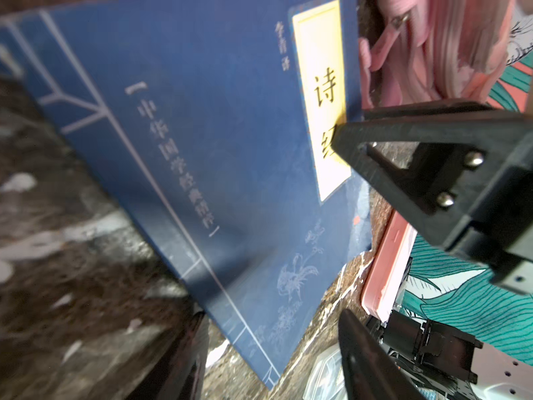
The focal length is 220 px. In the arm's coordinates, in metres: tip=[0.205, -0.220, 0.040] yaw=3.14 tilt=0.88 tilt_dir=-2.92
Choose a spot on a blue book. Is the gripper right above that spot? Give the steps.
Blue book: pixel (201, 156)
Where the gripper would land: (238, 299)
Error right in the image ≈ -0.015 m
Error up in the image ≈ 0.065 m
Image right, in the arm's axes = (cos(yaw), sin(yaw)) = (cos(3.14), sin(3.14)) = (-1.000, 0.002)
Image up, in the arm's axes = (-sin(yaw), cos(yaw)) = (-0.002, -1.000)
Move = error right × image right + error up × image up = -0.015 × (-1.000, 0.002) + 0.065 × (-0.002, -1.000) = (0.015, -0.065) m
Target = tip + move = (0.205, -0.220) + (0.015, -0.065) = (0.220, -0.285) m
Length of the move = √(0.015² + (-0.065)²) = 0.067 m
Lined up (within 0.02 m)? 0.067 ≥ 0.02, so no
